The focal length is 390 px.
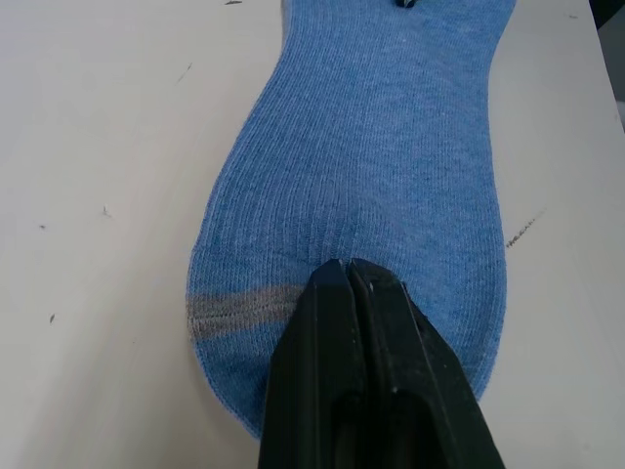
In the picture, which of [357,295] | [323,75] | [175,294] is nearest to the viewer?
[357,295]

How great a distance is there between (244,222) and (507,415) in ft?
0.26

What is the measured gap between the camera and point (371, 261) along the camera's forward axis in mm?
99

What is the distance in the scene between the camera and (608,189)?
0.13m

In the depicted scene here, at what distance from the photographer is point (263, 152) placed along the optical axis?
0.11 m

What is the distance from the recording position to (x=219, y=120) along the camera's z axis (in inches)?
5.29

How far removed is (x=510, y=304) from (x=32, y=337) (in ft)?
0.41

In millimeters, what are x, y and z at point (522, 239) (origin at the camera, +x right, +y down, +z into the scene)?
(64, 2, 116)

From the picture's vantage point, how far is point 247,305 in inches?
3.58

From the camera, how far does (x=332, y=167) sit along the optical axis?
113 millimetres

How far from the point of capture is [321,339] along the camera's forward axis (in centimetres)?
6.4

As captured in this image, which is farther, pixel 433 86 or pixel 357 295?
pixel 433 86

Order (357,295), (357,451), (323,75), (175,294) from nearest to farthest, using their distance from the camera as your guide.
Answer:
(357,451) < (357,295) < (175,294) < (323,75)

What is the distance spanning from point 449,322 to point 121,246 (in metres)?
0.09

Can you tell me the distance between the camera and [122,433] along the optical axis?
0.287 feet

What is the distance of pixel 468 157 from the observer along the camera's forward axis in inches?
4.73

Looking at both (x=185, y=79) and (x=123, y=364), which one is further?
(x=185, y=79)

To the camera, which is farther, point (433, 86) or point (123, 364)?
point (433, 86)

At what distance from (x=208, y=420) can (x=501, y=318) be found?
0.249 feet

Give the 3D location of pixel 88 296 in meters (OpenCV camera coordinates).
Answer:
(-0.060, 0.017, 0.103)

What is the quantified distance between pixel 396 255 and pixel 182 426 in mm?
66

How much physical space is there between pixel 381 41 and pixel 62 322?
0.14 metres

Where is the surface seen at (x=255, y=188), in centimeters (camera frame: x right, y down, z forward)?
(-1.6, -1.2, 10.7)
